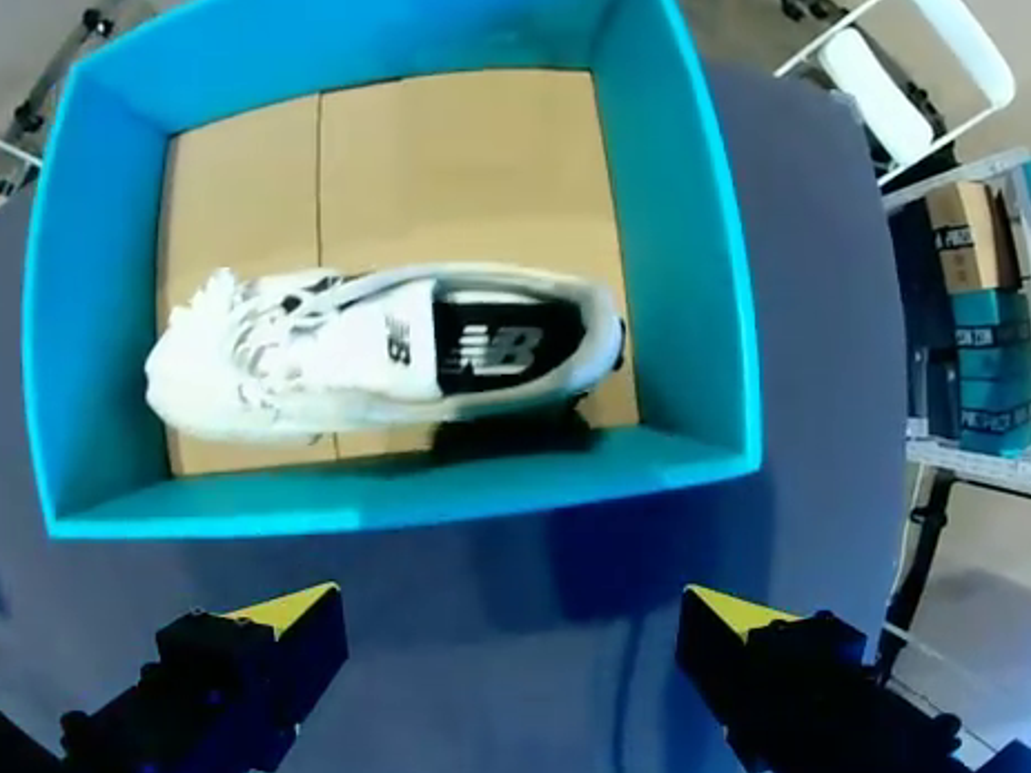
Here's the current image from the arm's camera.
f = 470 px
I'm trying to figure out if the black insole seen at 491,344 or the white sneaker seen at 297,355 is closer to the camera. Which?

the white sneaker

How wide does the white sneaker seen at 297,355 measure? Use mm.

70 mm

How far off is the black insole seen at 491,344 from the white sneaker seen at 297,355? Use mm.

108 mm

